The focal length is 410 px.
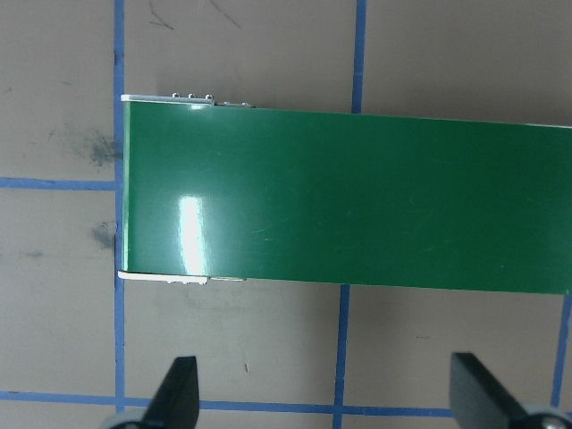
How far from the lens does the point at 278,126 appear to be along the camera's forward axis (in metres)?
0.356

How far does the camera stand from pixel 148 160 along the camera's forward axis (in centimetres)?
35.7

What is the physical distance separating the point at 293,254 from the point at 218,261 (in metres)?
0.067

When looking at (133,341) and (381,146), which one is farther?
(133,341)

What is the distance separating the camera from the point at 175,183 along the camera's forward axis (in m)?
0.360

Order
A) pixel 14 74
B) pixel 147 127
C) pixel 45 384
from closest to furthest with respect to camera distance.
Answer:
1. pixel 147 127
2. pixel 14 74
3. pixel 45 384

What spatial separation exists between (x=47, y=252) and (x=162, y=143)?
197 millimetres

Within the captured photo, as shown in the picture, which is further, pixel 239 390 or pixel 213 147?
pixel 239 390

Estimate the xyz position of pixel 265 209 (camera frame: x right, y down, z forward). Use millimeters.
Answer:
(-22, -2, 363)

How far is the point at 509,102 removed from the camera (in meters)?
0.422

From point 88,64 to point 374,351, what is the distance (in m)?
0.424

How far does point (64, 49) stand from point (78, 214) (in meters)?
0.169

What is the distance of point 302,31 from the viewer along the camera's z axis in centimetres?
41.5

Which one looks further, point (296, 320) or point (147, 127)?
point (296, 320)

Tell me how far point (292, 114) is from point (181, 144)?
99mm

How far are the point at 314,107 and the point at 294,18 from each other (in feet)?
0.296

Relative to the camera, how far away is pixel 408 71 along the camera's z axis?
0.419 m

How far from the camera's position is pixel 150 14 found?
1.355 feet

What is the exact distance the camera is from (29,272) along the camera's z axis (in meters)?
0.440

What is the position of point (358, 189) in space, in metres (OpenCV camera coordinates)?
(0.059, -0.020, 0.361)

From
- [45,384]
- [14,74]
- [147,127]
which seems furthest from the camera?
[45,384]

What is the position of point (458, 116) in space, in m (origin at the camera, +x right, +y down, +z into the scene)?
(0.171, -0.098, 0.424)

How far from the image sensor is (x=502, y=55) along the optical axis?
41.8cm
